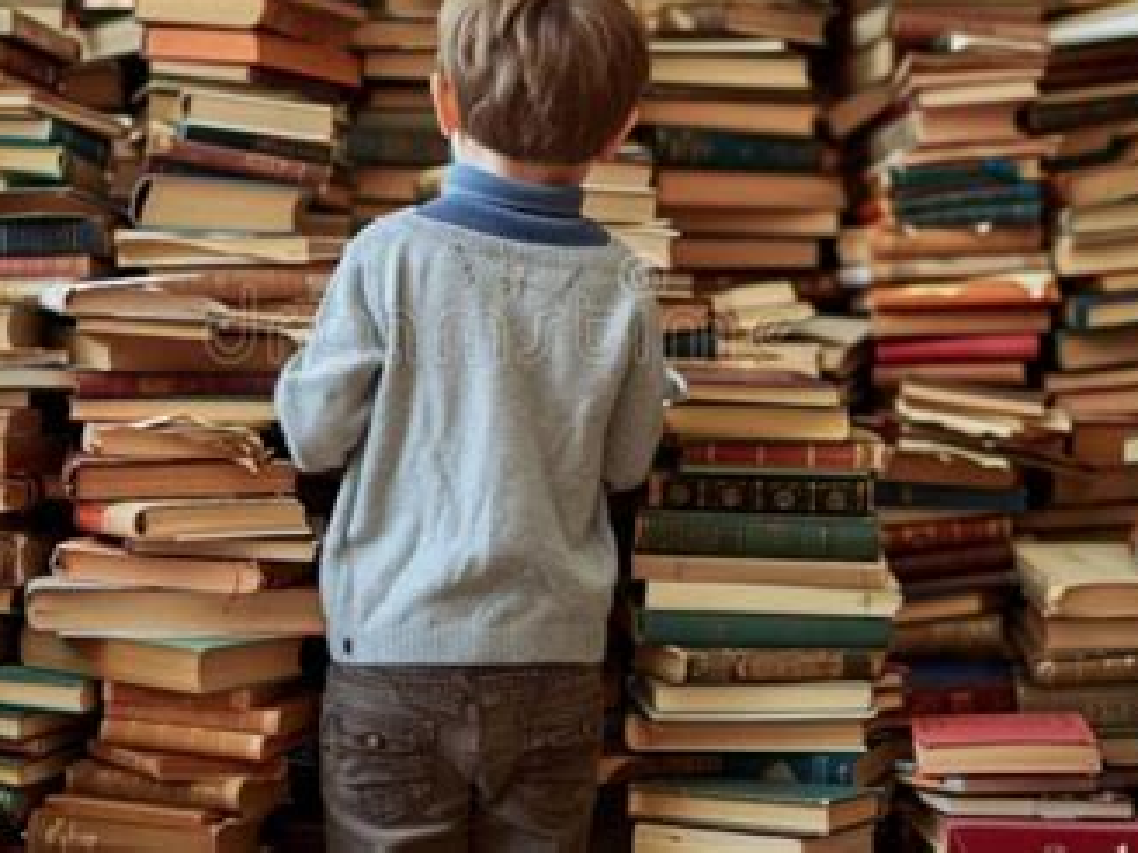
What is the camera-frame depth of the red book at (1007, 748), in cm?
228.1
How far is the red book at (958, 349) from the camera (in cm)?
299.4
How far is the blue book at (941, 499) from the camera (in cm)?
279.1
